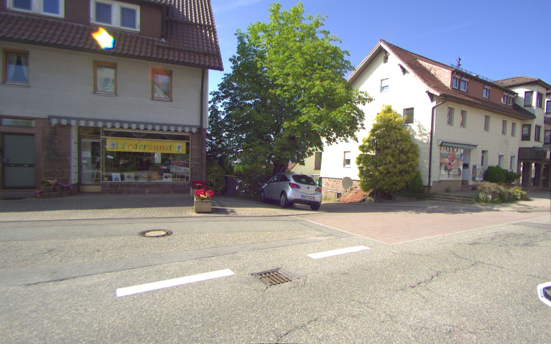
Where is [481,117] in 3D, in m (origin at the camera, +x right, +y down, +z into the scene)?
(15.12, -4.04, 20.90)

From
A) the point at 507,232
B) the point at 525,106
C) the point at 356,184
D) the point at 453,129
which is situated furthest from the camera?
the point at 525,106

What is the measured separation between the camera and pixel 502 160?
23.2 meters

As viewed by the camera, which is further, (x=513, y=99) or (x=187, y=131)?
(x=513, y=99)

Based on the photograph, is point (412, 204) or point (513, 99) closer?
point (412, 204)

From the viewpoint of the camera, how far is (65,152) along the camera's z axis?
35.9ft

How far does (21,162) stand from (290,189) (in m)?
10.3

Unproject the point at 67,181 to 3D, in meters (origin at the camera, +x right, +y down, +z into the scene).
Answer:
(-8.20, 0.28, 11.04)

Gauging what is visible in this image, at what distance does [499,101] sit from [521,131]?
3881 mm

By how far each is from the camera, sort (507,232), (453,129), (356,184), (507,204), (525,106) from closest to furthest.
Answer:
(507,232)
(507,204)
(453,129)
(356,184)
(525,106)

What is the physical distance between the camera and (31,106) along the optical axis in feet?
34.4

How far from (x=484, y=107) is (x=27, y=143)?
1057 inches

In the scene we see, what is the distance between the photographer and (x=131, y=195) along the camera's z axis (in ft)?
36.3

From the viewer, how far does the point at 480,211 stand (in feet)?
37.5

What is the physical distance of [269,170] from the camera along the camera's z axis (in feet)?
56.0

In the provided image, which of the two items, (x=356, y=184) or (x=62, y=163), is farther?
(x=356, y=184)

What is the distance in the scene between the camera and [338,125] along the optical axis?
1268 cm

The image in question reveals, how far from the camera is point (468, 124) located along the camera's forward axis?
785 inches

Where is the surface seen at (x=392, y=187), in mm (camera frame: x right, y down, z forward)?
(7532, 870, 18599)

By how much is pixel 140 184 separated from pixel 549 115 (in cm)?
3558

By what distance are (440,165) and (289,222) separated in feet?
62.0

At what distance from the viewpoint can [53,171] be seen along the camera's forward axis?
1084 centimetres

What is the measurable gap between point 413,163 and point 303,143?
9.37 metres
